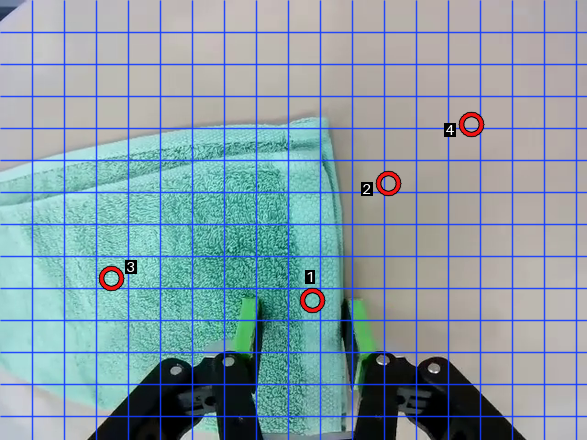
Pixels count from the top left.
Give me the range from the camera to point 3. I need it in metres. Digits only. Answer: 0.160
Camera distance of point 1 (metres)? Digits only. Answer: 0.144
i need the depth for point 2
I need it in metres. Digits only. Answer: 0.134
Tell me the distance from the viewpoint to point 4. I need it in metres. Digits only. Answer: 0.121
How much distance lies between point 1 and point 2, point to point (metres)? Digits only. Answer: 0.060
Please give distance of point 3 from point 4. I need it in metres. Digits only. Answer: 0.191
